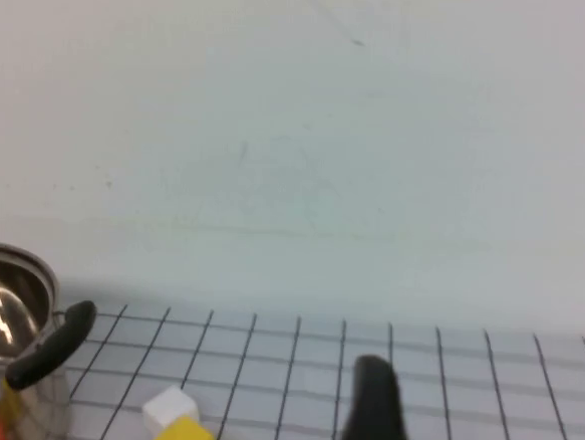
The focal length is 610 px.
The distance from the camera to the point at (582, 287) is 606 millimetres.
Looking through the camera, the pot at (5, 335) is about 551 millimetres away.
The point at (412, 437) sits 512 millimetres from the camera.
